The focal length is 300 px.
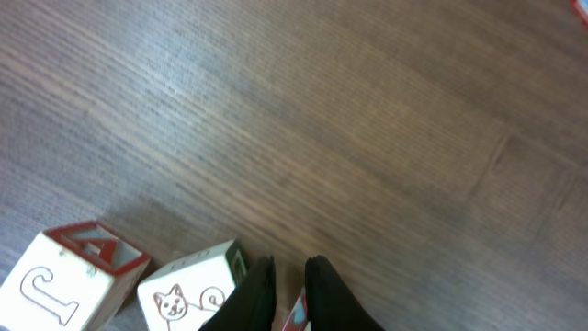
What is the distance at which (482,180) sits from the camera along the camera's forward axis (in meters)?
0.136

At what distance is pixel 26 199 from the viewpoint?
123 mm

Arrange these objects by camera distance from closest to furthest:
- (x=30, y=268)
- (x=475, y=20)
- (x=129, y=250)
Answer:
1. (x=30, y=268)
2. (x=129, y=250)
3. (x=475, y=20)

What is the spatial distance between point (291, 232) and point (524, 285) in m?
0.109

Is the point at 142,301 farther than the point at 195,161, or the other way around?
the point at 195,161

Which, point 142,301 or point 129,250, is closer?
point 142,301

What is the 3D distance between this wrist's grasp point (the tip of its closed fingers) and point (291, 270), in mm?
34

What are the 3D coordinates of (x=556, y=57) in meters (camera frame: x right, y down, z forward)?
(0.126, -0.052, 0.142)

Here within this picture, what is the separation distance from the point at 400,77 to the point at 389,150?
3.4 centimetres

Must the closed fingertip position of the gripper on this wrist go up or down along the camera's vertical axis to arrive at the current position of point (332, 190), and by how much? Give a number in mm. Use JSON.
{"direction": "up", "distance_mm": 23}

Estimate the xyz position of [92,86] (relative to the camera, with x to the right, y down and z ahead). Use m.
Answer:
(-0.087, -0.034, 0.127)

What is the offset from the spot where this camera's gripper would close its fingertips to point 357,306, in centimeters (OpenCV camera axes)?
(1.4, -0.4, -3.3)

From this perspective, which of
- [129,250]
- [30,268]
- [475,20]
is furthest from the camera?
[475,20]

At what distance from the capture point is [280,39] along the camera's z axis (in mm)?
134

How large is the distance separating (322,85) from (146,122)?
7.9 cm

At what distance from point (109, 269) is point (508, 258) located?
0.534 ft

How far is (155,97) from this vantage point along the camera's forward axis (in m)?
0.129

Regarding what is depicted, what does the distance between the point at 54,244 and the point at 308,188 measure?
92 mm

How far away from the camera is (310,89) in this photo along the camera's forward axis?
0.133 meters

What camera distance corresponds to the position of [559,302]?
5.29 inches

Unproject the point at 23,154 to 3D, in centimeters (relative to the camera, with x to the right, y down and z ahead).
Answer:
(-11.4, -0.5, 12.4)

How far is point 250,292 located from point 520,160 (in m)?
0.138

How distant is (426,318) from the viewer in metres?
0.130

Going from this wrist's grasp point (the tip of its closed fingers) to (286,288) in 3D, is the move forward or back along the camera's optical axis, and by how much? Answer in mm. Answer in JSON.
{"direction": "forward", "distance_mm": 32}

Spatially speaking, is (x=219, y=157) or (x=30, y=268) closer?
(x=30, y=268)

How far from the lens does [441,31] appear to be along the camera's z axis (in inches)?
5.47

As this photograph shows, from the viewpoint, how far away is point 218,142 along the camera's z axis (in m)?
0.129
